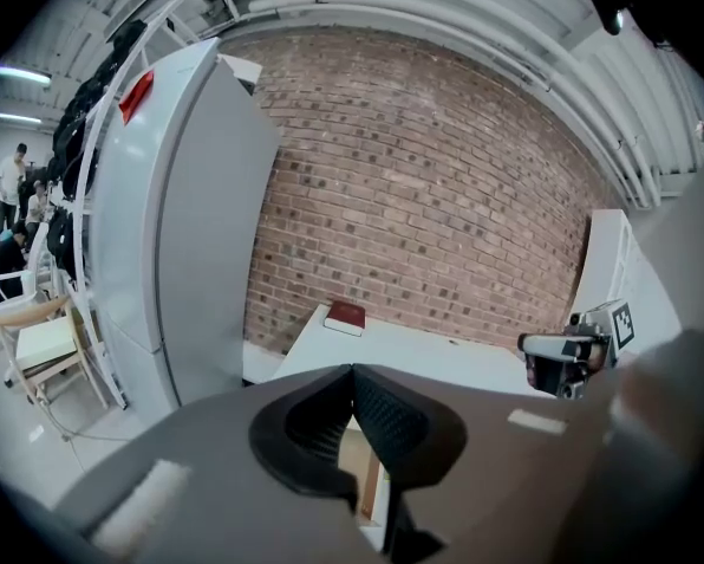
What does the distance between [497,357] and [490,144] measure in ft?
3.967

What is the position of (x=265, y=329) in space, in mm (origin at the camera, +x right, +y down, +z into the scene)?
(-504, 276, 960)

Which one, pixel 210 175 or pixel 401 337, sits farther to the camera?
pixel 401 337

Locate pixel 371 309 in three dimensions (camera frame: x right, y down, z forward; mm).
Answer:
(100, 141, 907)

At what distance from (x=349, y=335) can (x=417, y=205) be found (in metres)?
0.675

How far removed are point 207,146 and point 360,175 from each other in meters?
0.631

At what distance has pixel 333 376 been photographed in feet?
0.280

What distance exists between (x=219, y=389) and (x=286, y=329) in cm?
49.2

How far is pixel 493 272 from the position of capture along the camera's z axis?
0.844 meters

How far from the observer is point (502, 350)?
3.001 ft

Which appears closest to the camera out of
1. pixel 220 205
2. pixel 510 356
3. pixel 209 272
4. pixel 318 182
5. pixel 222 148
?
pixel 222 148

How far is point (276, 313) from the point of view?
0.935 meters

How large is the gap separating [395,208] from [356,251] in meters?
0.277

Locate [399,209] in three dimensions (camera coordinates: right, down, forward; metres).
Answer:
(0.228, -0.344, 0.798)

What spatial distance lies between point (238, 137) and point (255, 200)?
0.943 feet

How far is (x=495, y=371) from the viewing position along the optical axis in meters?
0.661

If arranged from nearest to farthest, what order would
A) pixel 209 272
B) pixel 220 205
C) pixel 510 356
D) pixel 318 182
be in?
pixel 220 205
pixel 209 272
pixel 318 182
pixel 510 356

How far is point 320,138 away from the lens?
732 millimetres

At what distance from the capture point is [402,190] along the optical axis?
77.7 cm

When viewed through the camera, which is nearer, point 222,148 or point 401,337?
point 222,148

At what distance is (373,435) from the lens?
78 millimetres

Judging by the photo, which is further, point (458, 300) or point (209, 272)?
point (458, 300)

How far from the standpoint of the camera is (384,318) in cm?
91.5
